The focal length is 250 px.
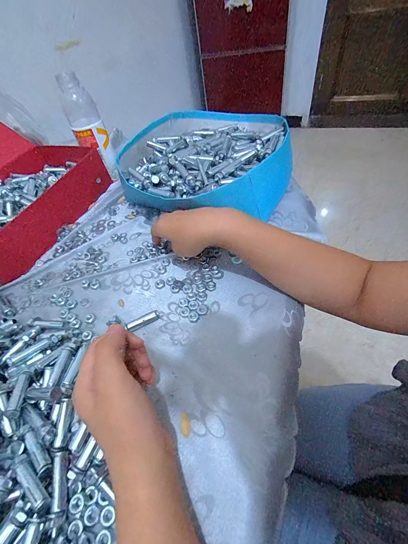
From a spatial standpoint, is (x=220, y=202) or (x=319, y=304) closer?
(x=319, y=304)

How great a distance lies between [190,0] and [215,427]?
199.1 centimetres

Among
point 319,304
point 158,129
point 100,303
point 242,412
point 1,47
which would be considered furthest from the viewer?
point 1,47

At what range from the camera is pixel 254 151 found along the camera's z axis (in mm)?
401

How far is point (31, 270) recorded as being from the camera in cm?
41.3

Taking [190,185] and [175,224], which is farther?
[190,185]

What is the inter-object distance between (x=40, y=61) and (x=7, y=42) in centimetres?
10.5

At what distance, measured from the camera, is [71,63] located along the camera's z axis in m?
1.048

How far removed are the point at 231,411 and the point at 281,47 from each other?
1889 mm

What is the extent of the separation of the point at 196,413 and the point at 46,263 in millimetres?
342

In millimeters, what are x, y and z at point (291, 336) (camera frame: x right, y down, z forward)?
(103, 76, 298)

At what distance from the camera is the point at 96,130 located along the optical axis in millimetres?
522

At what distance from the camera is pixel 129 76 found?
4.223ft

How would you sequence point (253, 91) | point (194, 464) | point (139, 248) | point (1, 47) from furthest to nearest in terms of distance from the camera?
1. point (253, 91)
2. point (1, 47)
3. point (139, 248)
4. point (194, 464)

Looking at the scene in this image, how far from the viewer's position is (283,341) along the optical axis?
292 millimetres

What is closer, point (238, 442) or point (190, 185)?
point (238, 442)

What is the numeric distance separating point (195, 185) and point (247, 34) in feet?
5.861

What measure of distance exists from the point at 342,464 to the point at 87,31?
155.9 centimetres

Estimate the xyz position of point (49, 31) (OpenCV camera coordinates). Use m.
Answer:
(-0.584, -0.912, 0.958)

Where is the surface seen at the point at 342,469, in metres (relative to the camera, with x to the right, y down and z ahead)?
(0.193, 0.275, 0.353)

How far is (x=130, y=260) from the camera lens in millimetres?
399

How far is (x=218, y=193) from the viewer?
0.360 meters

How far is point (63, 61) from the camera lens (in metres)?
1.027
